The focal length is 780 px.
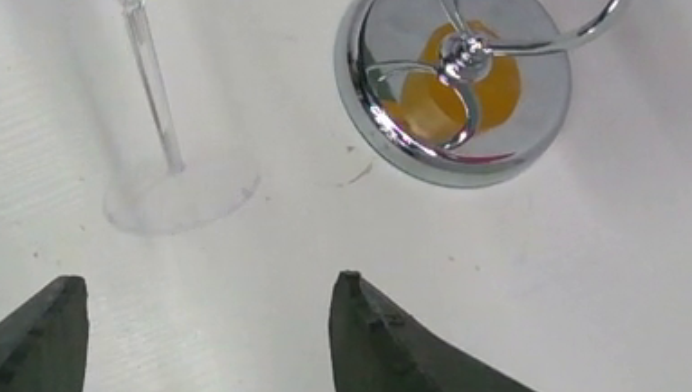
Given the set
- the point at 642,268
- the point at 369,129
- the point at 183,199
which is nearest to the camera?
the point at 183,199

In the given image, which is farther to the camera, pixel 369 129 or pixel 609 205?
pixel 609 205

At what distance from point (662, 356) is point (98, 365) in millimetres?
327

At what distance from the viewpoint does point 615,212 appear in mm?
510

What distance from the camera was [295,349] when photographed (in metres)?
0.429

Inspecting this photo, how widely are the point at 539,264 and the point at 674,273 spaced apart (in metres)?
0.088

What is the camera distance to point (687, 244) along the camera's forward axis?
518mm

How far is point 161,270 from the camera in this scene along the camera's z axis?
41.9 cm

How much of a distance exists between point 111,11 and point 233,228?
0.150 meters

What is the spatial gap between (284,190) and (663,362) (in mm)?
244

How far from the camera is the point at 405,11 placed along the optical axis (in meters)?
0.485

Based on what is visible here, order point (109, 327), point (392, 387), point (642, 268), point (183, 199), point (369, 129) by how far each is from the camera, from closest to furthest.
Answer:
point (392, 387)
point (109, 327)
point (183, 199)
point (369, 129)
point (642, 268)

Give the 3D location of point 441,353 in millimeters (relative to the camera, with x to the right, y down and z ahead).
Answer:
(12, 21, 107)

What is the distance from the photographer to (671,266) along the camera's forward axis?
510 mm

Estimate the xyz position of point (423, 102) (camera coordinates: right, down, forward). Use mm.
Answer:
(43, -55, 471)

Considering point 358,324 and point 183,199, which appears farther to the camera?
point 183,199

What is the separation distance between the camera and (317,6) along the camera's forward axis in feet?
1.608

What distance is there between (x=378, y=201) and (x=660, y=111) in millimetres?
204

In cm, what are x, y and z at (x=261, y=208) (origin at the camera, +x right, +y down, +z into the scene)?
(-5.0, 0.7, 44.5)

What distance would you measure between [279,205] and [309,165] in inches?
1.23

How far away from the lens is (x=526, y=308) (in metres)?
0.475

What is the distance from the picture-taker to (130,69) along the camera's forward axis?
44.5 cm

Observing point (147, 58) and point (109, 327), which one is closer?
point (109, 327)
